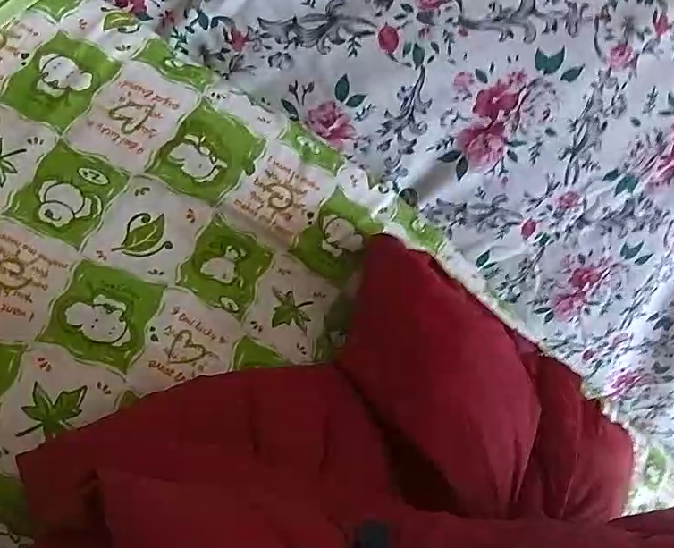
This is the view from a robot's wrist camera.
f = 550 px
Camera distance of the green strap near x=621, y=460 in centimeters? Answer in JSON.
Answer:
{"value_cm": null}
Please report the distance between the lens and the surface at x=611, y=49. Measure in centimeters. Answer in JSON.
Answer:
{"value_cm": 24.2}
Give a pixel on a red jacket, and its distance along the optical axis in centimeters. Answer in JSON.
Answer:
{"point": [335, 473], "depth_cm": 20.7}
